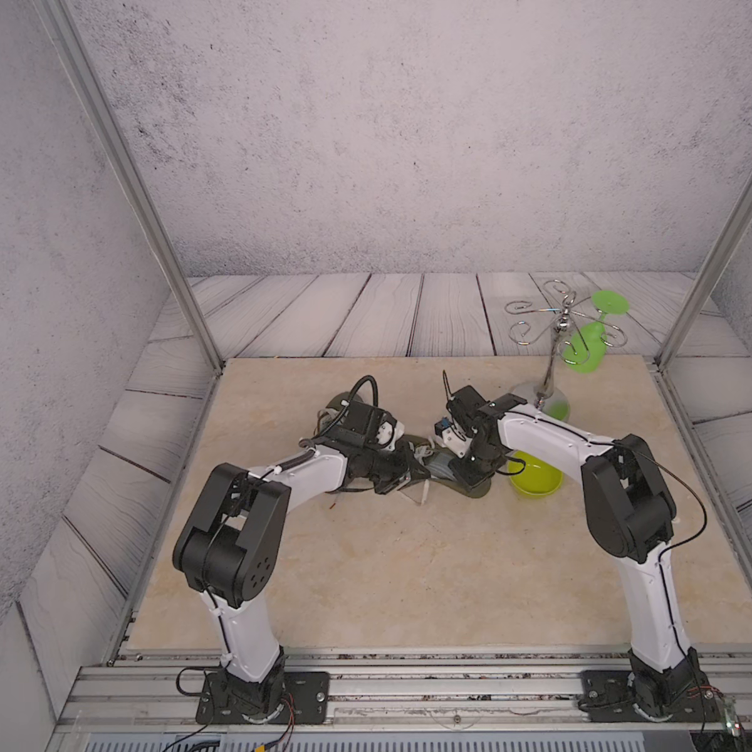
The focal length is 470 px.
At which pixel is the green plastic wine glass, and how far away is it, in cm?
(580, 355), 103.4 cm
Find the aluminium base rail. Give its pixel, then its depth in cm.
(422, 692), 76.5 cm
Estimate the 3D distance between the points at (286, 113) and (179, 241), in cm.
37.1
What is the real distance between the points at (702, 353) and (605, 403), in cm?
24.9
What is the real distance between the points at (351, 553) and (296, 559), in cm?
10.4
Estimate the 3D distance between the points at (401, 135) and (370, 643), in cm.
90.0
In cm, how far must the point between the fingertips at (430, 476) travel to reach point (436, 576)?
18.3
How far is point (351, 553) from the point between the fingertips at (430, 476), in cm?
20.9
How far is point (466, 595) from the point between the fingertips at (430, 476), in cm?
22.3
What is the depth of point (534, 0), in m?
0.719
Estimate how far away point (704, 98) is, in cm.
81.5
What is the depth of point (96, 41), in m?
0.748
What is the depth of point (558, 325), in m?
0.913
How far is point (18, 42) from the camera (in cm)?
66.1
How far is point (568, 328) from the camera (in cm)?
91.4
